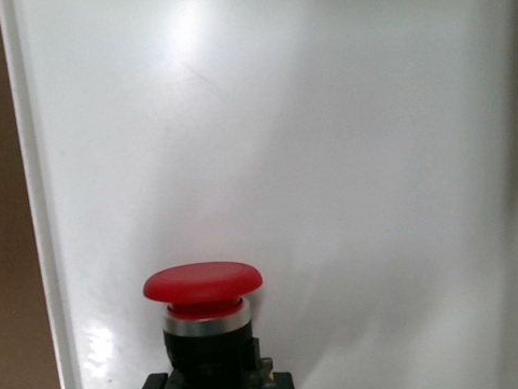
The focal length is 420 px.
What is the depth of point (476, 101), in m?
0.15
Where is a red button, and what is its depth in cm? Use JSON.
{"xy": [199, 290], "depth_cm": 13.4}
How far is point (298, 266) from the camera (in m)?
0.17
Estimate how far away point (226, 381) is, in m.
0.14
